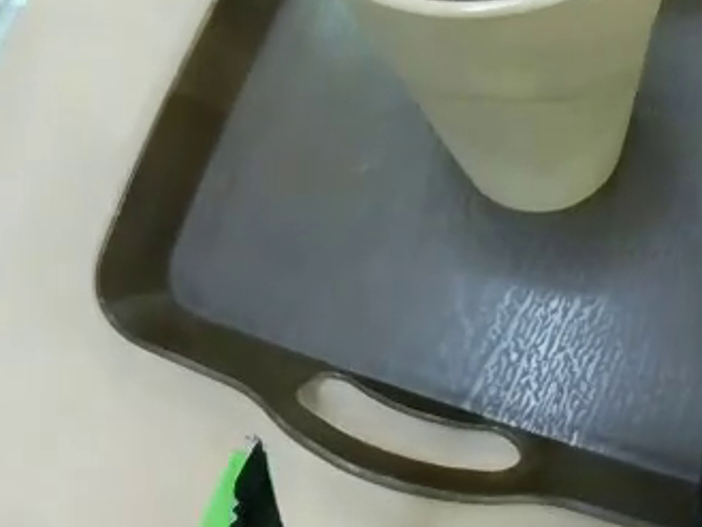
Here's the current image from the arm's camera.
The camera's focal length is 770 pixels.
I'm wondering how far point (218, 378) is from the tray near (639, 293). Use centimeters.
16 cm
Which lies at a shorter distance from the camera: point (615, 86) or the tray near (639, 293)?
Point (615, 86)
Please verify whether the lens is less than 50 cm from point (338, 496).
Yes
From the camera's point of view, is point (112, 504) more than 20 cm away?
Yes
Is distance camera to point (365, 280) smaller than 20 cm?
No
